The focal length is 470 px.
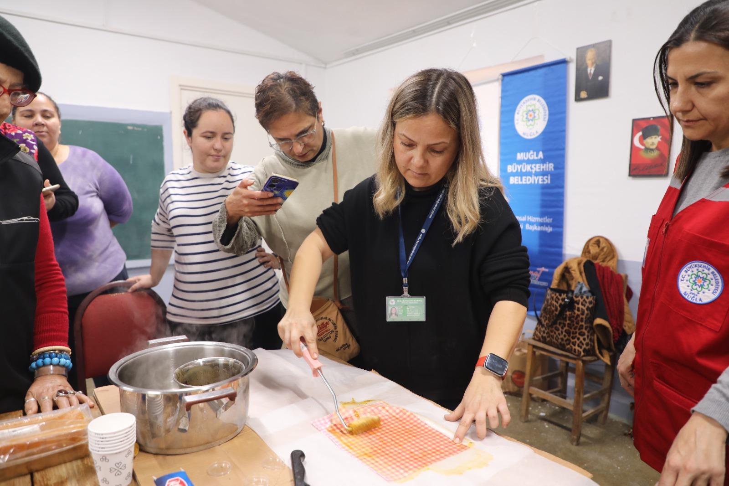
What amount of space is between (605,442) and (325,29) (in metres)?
4.25

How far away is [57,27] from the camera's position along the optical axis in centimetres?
393

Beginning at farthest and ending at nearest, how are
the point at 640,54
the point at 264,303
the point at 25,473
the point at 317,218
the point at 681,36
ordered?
the point at 640,54 → the point at 264,303 → the point at 317,218 → the point at 681,36 → the point at 25,473

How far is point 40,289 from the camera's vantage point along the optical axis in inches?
54.0

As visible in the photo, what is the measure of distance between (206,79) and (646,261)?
4492mm

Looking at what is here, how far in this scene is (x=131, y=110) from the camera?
434cm

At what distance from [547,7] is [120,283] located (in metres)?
3.31

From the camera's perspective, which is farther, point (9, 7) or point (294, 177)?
point (9, 7)

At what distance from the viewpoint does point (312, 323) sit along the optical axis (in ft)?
4.34

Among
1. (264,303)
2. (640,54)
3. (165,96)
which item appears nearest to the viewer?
(264,303)

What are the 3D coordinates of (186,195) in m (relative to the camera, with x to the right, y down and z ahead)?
(-0.82, -0.22, 2.17)

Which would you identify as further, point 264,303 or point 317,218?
point 264,303

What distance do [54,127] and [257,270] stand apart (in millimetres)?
1444

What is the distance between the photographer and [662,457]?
1.27 meters

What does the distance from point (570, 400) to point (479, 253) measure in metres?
2.55

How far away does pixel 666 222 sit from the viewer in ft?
4.07

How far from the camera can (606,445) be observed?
3031 millimetres

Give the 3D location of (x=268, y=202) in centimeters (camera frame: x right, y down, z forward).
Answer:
(-33, -14, 161)

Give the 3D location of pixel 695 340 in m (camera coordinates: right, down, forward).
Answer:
(0.76, 0.22, 1.09)

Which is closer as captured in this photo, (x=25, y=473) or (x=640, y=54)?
(x=25, y=473)

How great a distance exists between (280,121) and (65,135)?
331 cm

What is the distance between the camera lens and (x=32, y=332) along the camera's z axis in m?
1.32

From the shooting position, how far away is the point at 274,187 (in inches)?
62.2
